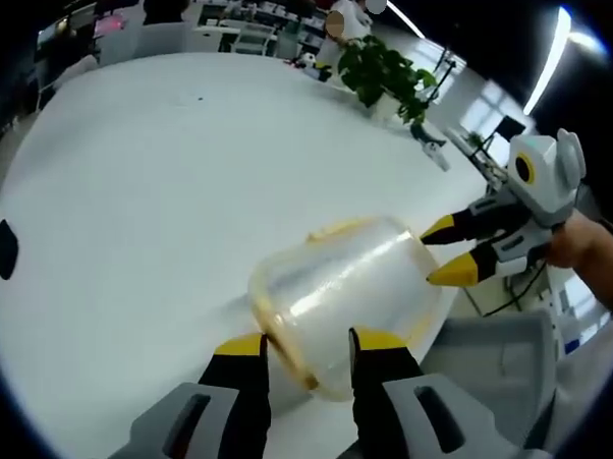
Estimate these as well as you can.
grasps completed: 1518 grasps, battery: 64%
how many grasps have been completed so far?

1518 grasps have been completed so far.

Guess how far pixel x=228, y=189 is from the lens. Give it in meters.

0.246 meters.

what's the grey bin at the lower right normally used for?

it's normally used for holding or storing things.

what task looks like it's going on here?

two grippers are handling a clear plastic container with yellowish edges on the table.

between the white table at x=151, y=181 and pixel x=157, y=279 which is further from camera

The white table at x=151, y=181.

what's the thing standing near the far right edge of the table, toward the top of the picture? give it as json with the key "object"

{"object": "potted plant"}

